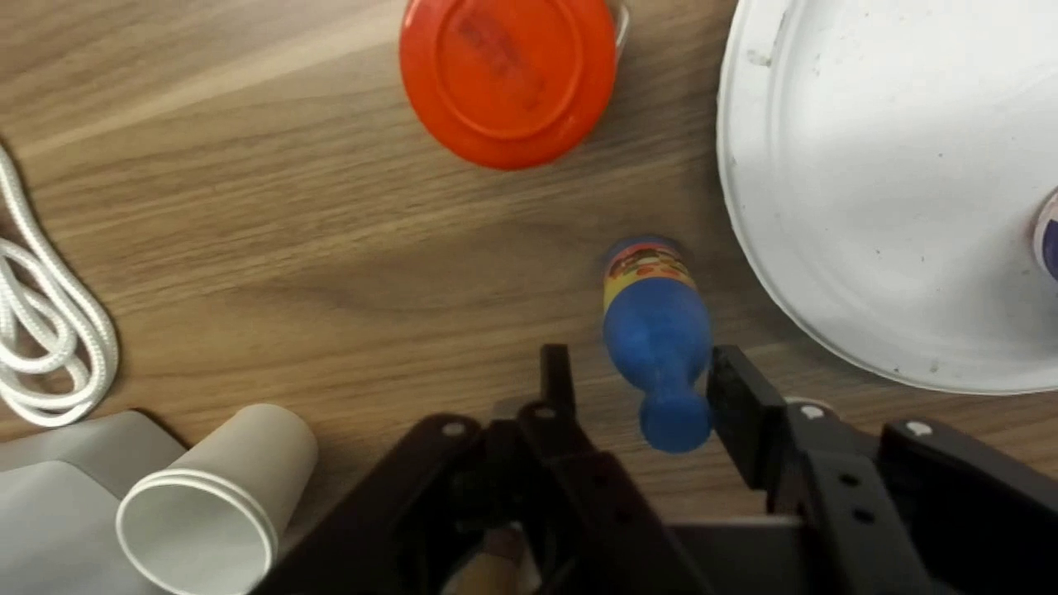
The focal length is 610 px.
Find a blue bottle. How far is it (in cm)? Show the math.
Position in the image: (658, 330)
Opposite edges: (606, 345), (712, 345)
Apparent size = 712 - 606 = 106 px
True size: about 3.0 cm
Distance = focal length * true size / apparent size = 610 * 3.0 / 106 = 17.3 cm
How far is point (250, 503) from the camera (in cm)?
23.2
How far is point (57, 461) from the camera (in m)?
0.253
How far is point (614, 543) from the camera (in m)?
0.082
